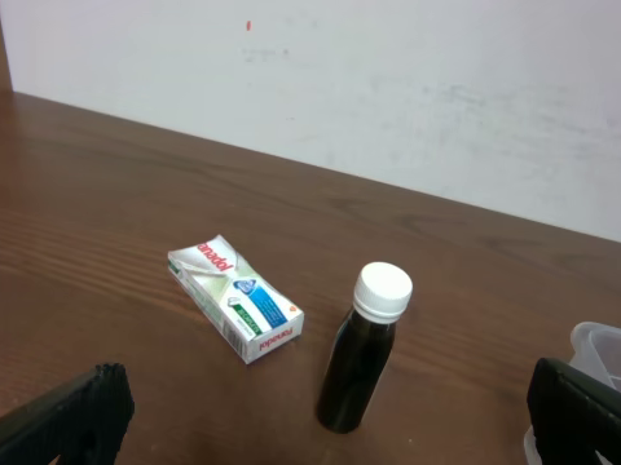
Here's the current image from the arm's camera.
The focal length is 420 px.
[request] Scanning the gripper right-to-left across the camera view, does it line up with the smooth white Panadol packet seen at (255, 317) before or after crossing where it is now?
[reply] After.
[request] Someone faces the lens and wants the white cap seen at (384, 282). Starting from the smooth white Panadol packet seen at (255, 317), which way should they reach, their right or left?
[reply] Left.
